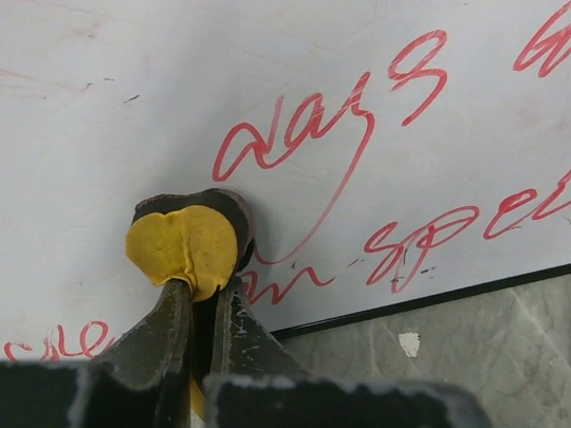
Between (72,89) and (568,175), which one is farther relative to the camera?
(568,175)

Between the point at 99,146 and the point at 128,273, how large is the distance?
0.048 meters

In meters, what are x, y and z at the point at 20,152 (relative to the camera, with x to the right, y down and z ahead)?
(-0.071, -0.017, 0.116)

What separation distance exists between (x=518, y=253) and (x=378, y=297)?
0.055 meters

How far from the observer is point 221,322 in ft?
0.318

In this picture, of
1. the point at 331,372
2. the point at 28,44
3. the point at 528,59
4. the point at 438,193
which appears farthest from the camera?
the point at 331,372

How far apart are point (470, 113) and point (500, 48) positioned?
1.9 centimetres

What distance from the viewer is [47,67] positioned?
0.343ft

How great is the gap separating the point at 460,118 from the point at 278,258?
71 mm

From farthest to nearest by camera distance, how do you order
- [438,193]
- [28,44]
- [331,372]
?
[331,372], [438,193], [28,44]

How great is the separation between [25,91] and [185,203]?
49 millimetres

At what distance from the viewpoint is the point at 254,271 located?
0.161 meters

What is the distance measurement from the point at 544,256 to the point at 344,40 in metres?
0.124

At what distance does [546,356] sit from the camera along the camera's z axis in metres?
0.188

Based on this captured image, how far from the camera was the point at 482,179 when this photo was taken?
15.5 centimetres

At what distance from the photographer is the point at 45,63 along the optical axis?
4.10 inches

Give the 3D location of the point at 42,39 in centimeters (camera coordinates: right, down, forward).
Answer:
(-5.6, -4.0, 10.1)

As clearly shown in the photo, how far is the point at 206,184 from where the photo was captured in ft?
0.442

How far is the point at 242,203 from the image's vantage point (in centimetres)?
13.6

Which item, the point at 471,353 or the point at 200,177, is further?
the point at 471,353

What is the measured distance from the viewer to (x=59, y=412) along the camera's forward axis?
30 millimetres

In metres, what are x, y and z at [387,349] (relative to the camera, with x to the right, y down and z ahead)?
(0.041, 0.055, 0.188)

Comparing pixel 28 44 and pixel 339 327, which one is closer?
pixel 28 44
